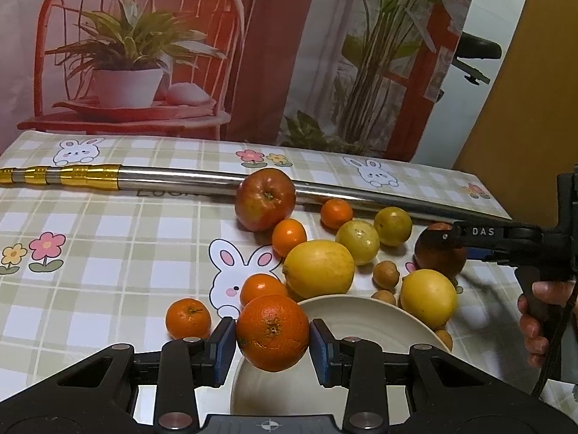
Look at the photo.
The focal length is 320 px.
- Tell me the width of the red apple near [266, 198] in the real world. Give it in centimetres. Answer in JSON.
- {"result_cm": 6.5}
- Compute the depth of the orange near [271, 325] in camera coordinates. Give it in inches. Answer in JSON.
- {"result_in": 5.6}
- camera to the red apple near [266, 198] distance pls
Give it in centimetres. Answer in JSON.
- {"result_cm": 30.6}
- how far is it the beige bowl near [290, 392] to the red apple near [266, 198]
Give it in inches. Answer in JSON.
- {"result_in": 6.9}
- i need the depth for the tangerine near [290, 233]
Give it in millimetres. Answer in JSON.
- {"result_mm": 308}
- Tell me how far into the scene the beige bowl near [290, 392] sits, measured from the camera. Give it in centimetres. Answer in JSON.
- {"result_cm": 22.1}
